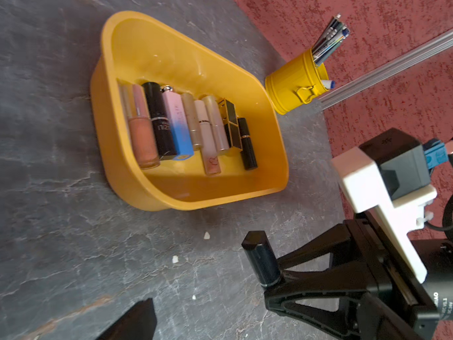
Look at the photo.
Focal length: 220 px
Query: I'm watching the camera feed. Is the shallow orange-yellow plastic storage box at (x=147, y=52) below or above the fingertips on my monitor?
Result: above
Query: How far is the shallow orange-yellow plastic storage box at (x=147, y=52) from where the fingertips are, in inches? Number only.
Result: 9.5
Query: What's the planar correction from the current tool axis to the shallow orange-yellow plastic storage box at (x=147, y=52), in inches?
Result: 4.3 to the left, then 3.8 up
